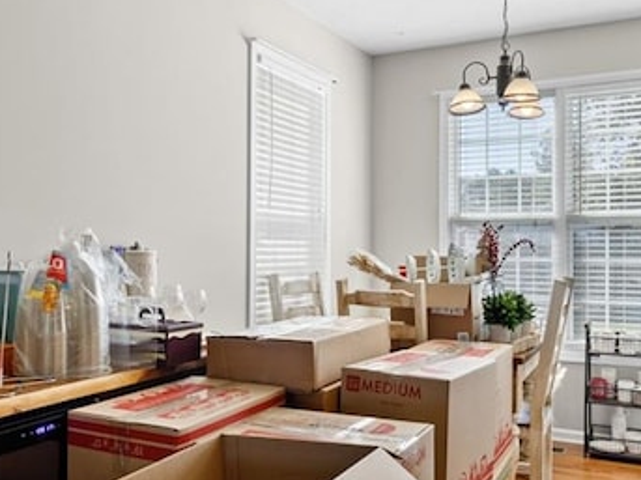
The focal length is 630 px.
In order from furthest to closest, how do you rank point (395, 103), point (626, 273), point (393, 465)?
1. point (395, 103)
2. point (626, 273)
3. point (393, 465)

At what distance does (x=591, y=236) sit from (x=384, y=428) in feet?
10.7

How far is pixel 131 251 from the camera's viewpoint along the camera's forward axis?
99.3 inches

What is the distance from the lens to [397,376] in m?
1.64

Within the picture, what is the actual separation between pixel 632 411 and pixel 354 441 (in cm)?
333

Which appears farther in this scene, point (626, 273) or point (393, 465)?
point (626, 273)

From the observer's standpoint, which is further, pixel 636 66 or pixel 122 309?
pixel 636 66

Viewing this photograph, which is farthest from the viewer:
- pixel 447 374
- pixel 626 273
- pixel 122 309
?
pixel 626 273

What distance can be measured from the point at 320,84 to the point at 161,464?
3.43m

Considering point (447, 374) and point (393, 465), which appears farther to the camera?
point (447, 374)

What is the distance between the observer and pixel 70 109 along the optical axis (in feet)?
8.53

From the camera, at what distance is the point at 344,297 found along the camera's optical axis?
9.90ft

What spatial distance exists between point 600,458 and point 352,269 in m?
2.08

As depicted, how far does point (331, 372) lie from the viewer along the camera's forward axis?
1.76 metres

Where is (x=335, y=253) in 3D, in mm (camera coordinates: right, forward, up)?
(115, 4422, -96)

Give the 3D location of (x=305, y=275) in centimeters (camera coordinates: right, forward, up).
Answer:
(-9, 407, -23)

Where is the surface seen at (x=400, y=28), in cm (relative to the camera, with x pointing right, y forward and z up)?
(56, 434, 144)

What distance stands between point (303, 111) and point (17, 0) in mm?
1954

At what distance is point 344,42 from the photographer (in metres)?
4.59

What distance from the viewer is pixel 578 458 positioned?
375cm

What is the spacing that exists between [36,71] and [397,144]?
2890 millimetres

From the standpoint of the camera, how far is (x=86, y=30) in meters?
2.68

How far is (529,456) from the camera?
2.89m
